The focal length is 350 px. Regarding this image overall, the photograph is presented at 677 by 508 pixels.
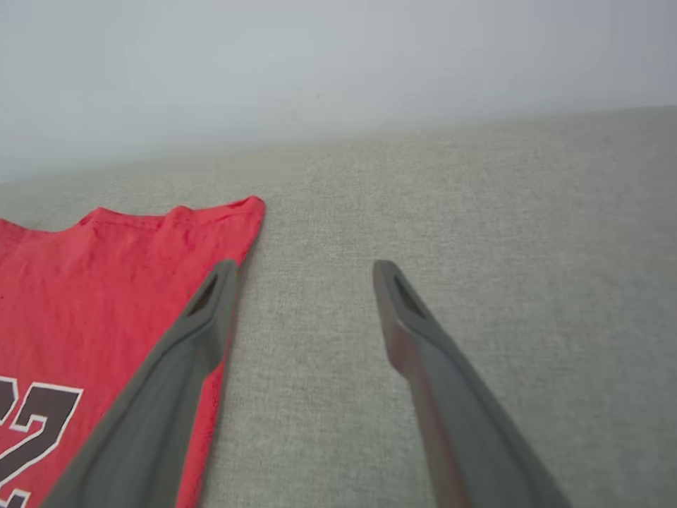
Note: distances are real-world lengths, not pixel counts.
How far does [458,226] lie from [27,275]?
0.344m

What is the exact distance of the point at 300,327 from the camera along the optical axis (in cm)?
20.6

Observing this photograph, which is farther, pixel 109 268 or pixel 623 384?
pixel 109 268

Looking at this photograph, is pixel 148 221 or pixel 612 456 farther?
pixel 148 221

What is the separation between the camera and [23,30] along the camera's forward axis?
15.12 inches

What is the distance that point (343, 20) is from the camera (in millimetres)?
381

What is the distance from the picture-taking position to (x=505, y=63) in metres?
0.414

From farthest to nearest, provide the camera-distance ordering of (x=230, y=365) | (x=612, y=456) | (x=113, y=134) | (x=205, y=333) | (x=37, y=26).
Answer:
1. (x=113, y=134)
2. (x=37, y=26)
3. (x=230, y=365)
4. (x=612, y=456)
5. (x=205, y=333)

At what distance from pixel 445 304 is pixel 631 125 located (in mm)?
242

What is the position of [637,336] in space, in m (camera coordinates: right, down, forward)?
(0.152, 0.042, 0.186)

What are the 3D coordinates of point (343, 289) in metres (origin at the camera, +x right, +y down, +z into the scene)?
(0.003, 0.022, 0.219)

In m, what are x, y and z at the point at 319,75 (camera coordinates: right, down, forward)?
(-0.024, -0.226, 0.431)

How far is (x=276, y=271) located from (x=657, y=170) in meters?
0.278

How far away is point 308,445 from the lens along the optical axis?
0.169 m

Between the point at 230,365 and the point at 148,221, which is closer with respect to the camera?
the point at 230,365

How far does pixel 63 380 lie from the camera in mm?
202

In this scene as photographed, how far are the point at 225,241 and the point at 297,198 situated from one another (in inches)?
2.68

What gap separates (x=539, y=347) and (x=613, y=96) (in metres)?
0.417

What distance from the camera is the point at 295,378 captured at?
189mm

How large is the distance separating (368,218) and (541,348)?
130mm

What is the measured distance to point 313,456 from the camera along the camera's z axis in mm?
166

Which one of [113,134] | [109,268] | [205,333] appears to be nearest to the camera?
[205,333]

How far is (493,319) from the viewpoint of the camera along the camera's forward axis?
7.78 inches
